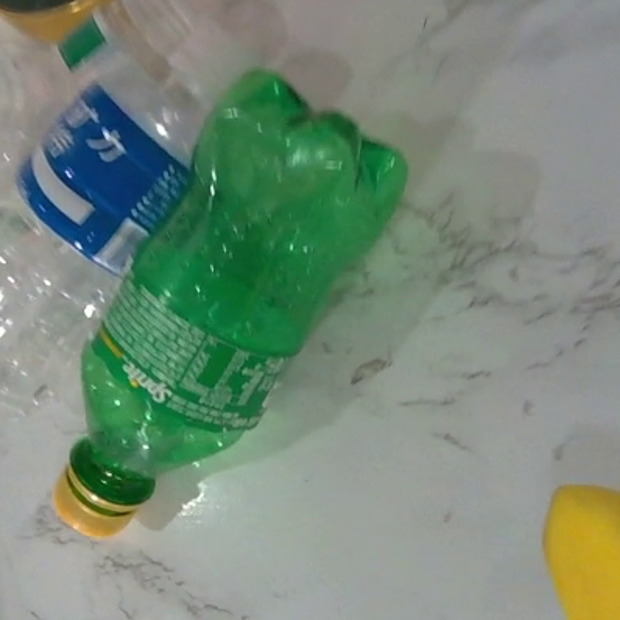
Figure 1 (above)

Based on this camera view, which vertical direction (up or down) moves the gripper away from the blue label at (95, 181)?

down

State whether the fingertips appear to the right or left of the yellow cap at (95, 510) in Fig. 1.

right

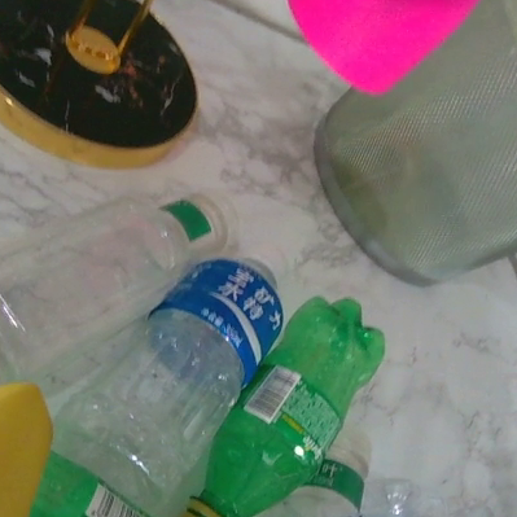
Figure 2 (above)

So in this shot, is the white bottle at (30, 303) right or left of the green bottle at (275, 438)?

left

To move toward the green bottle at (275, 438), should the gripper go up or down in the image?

down

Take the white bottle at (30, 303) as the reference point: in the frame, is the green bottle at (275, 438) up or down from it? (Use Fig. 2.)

down

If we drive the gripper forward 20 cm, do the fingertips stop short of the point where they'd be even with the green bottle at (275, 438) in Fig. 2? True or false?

false

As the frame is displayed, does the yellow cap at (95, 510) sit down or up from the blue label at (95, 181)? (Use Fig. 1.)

down

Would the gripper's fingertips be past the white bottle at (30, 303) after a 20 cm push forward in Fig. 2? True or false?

true

